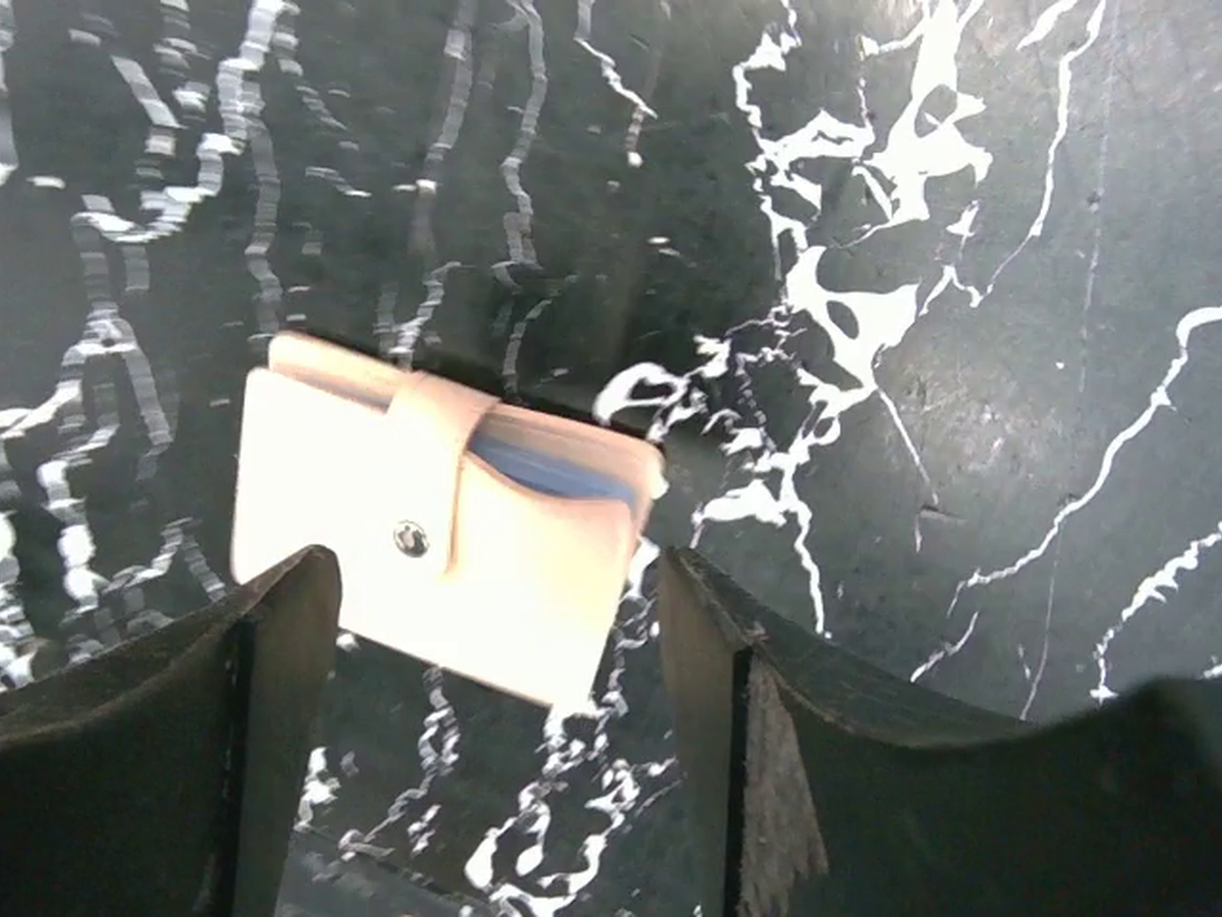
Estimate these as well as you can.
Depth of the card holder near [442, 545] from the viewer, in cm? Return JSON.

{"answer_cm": 20.1}

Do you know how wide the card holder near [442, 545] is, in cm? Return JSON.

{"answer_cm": 10.7}

